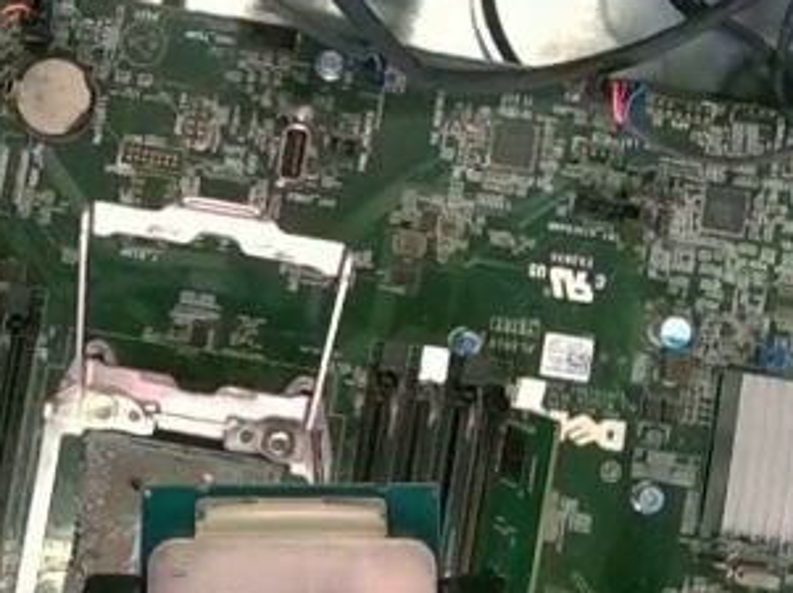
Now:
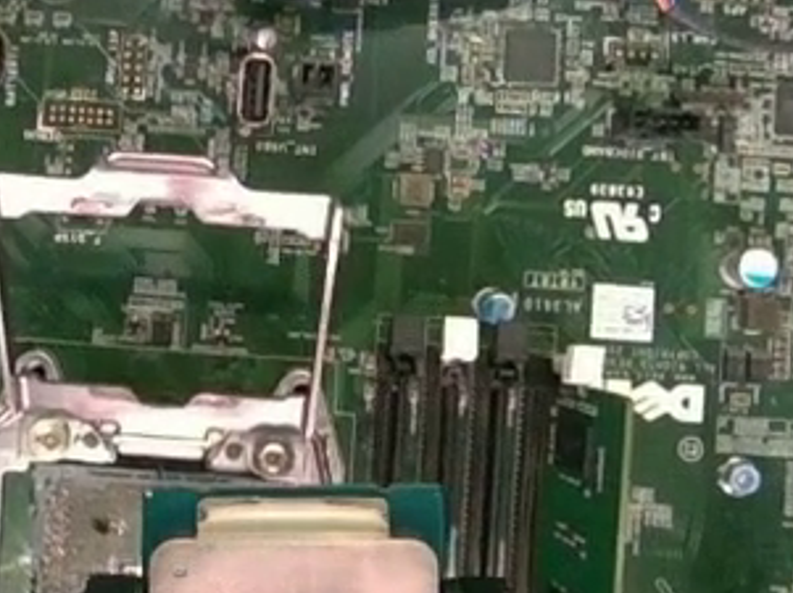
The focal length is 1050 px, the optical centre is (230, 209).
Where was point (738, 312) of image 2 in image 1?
[659, 366]
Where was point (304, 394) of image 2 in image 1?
[308, 396]
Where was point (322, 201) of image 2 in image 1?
[339, 247]
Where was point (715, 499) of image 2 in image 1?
[626, 513]
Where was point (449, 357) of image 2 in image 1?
[424, 378]
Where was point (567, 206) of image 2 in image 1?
[531, 268]
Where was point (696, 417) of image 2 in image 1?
[617, 446]
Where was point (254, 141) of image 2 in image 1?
[287, 191]
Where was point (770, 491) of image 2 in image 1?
[671, 511]
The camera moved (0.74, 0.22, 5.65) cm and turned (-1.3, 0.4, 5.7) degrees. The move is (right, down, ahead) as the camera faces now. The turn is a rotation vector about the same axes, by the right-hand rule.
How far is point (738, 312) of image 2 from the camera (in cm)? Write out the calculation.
Match in image 1: (659, 366)
Lens distortion: small
With the camera's turn undone = (659, 366) rotated by (1.3, -0.4, -5.7) degrees = (662, 299)
Parallax in x = 662 - 738 = -76 px
Pixels from centre = 662 - 230 = 432 px
Depth = (focal length × move right - pixels from centre × move ahead) / parallax = (1050 × 0.74 - 432 × 5.65) / (-76) = (777 - 2440.8) / (-76) = -1663.8 / (-76) = 21.9 cm
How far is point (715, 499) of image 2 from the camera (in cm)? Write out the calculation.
Match in image 1: (626, 513)
Lens distortion: small
With the camera's turn undone = (626, 513) rotated by (1.3, -0.4, -5.7) degrees = (642, 447)
Parallax in x = 642 - 715 = -73 px
Pixels from centre = 642 - 230 = 412 px
Depth = (focal length × move right - pixels from centre × move ahead) / parallax = (1050 × 0.74 - 412 × 5.65) / (-73) = (777 - 2327.8) / (-73) = -1550.8 / (-73) = 21.2 cm
